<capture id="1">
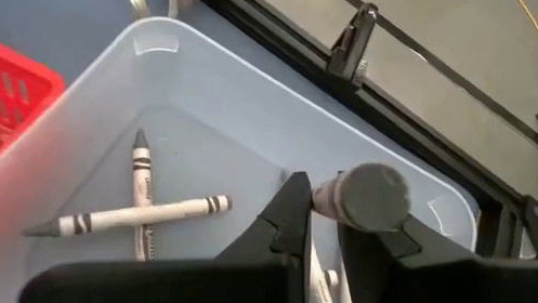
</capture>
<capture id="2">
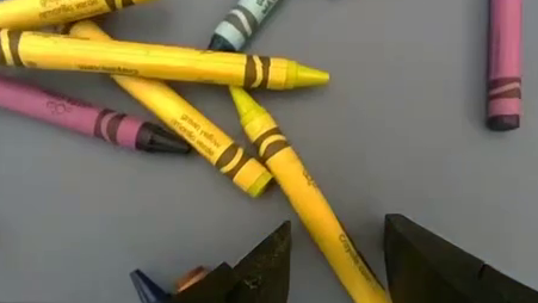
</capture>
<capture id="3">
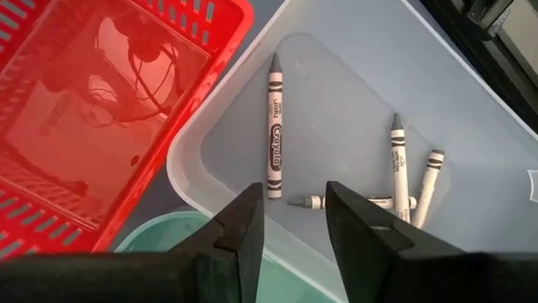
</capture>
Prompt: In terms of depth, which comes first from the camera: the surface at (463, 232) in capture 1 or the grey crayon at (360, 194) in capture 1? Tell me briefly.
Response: The grey crayon at (360, 194) in capture 1 sits closer.

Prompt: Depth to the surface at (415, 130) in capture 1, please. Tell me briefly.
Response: Maybe 23.8 cm.

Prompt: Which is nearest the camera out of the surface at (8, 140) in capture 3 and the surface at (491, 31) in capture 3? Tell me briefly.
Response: The surface at (8, 140) in capture 3, I think.

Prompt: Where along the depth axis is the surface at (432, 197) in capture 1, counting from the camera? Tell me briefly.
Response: That's 17.7 cm.

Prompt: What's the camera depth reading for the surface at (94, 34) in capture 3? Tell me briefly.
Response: Roughly 15.6 cm.

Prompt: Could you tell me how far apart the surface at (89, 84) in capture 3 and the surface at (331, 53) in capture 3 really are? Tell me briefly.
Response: I'd say 14.6 cm.

